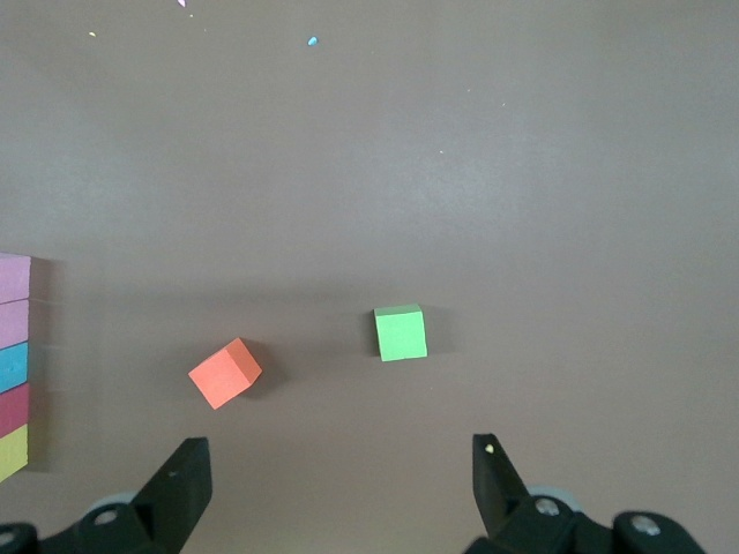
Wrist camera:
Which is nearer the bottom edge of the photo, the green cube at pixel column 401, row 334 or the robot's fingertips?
The robot's fingertips are closer to the bottom edge than the green cube at pixel column 401, row 334.

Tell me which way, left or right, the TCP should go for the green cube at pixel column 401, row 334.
Right, as far as I can tell.

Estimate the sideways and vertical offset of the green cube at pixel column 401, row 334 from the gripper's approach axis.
Move the gripper 5.1 cm right and 5.6 cm down.

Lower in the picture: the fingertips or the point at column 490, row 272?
The fingertips are lower in the picture.

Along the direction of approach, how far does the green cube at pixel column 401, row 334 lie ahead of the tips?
39.5 cm in the pointing direction.

